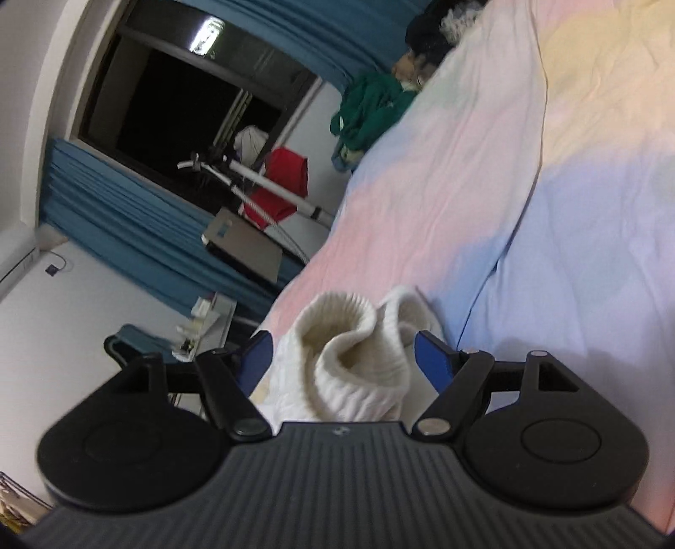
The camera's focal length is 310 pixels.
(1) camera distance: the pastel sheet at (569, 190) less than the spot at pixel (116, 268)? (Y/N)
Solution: Y.
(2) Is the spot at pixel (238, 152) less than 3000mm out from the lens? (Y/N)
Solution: Y.
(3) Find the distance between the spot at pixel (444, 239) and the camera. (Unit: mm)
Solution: 358mm.
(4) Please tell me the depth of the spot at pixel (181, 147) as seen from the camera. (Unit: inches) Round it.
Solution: 74in.
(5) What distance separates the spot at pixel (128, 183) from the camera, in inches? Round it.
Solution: 67in.
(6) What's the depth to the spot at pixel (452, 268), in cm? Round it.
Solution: 32cm.
